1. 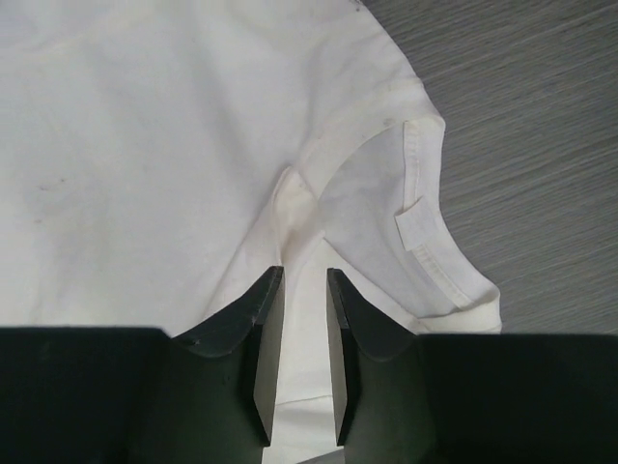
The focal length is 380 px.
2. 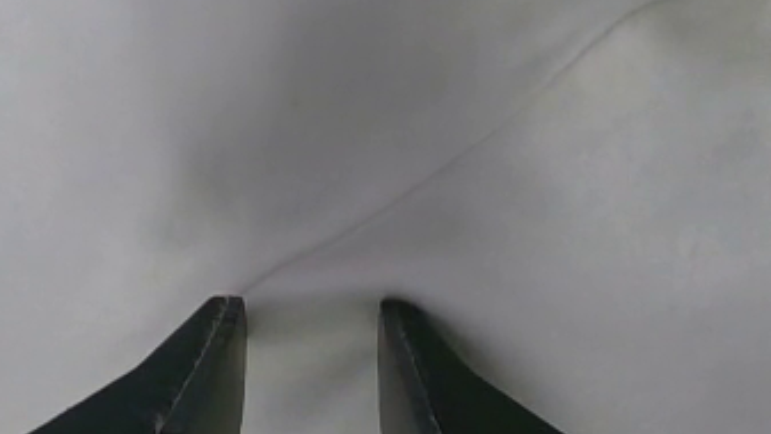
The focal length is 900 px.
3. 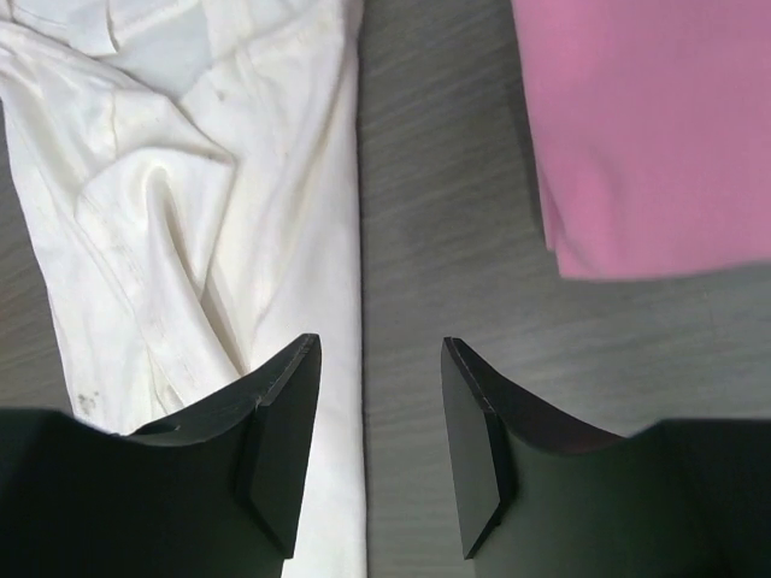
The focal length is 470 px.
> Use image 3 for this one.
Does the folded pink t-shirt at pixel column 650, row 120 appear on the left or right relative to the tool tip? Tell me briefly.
Right!
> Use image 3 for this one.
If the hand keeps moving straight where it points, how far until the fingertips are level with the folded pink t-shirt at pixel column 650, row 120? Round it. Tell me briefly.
About 2 inches along the axis.
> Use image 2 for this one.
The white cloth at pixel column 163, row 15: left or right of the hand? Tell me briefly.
Hmm, left.
